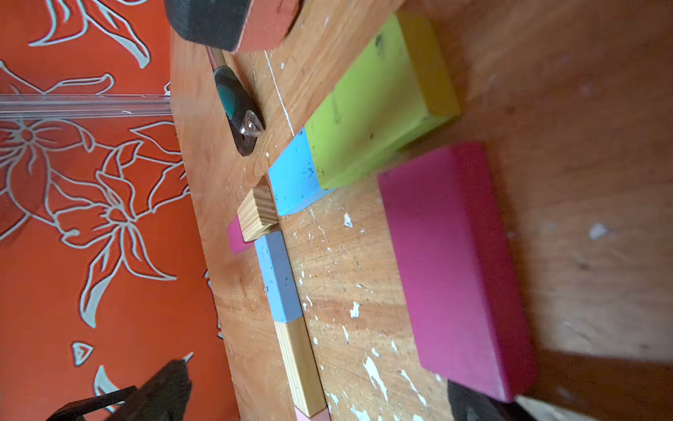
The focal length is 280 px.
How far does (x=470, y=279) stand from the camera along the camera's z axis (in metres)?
0.072

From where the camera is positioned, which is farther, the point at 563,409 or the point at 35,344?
the point at 35,344

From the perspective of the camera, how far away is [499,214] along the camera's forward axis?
79 millimetres

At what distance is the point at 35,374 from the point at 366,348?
2.330ft

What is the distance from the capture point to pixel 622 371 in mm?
64

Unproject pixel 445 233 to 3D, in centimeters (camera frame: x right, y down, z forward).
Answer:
(2.8, 0.6, 7.6)

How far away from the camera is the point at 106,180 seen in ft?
2.010

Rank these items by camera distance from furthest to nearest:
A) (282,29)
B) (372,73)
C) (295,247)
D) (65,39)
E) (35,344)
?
(35,344), (65,39), (295,247), (282,29), (372,73)

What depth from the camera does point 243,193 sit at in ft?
0.928

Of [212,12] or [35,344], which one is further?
[35,344]

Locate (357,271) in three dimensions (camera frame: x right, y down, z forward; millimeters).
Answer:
(10, 28, 141)

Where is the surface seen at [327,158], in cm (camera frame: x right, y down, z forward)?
(-0.4, -2.0, 11.8)

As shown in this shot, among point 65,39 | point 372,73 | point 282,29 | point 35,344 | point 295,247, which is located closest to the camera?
point 372,73

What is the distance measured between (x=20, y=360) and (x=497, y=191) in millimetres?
796

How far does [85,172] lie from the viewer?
0.597 metres

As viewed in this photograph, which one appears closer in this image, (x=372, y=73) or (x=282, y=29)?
(x=372, y=73)

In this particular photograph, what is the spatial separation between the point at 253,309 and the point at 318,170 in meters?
0.262

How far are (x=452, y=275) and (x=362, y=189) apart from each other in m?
0.060

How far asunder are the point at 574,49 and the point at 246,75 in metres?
0.209

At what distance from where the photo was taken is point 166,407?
7.9cm

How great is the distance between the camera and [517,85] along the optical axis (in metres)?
0.071

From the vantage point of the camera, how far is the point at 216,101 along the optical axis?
30.9 cm

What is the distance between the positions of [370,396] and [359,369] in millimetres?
13
